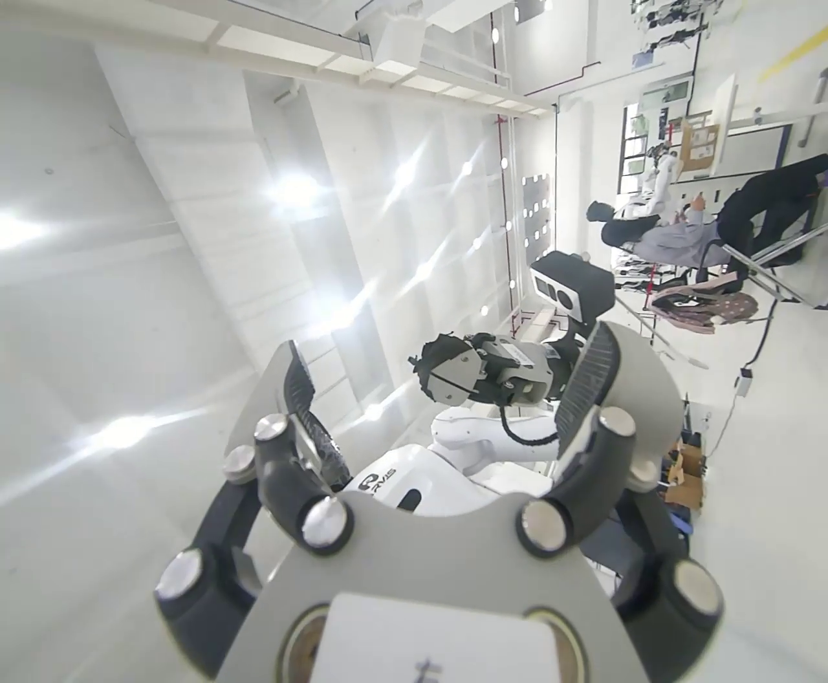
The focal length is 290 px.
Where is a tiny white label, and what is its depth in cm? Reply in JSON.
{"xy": [510, 347], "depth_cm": 28.8}
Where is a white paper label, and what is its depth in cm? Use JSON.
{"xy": [372, 639], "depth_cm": 4.4}
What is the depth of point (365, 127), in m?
5.073
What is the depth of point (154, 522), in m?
3.429
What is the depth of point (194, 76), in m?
3.652
